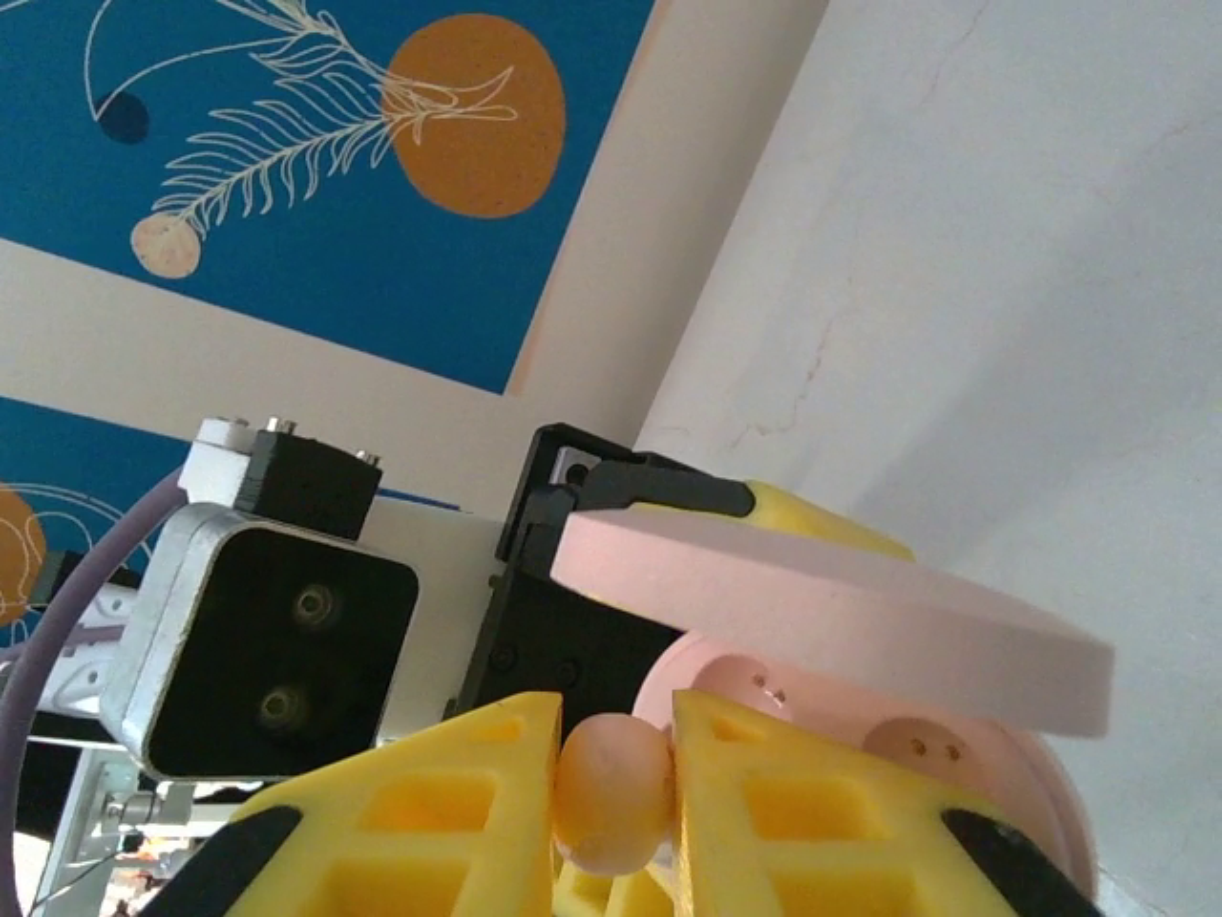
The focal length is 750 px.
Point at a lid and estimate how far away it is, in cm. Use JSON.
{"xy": [888, 625], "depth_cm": 6.3}
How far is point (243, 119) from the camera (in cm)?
58.1
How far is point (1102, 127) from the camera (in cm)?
39.0
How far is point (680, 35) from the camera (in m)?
0.670
